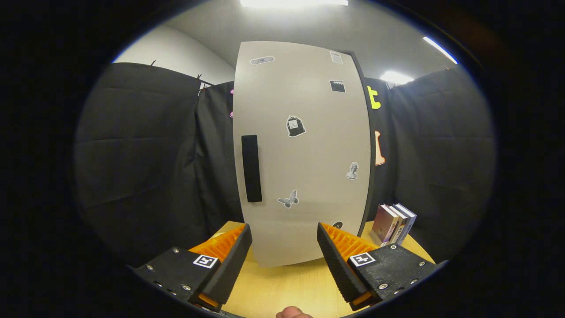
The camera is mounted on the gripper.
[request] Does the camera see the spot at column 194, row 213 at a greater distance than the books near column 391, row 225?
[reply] yes
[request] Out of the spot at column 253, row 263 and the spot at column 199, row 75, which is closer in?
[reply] the spot at column 253, row 263
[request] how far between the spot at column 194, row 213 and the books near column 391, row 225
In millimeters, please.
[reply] approximately 1232 millimeters
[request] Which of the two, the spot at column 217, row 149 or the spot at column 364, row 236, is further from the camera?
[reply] the spot at column 217, row 149
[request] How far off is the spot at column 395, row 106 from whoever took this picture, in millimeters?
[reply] approximately 894 millimeters
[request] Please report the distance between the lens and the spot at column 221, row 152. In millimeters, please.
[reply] approximately 1020 millimeters
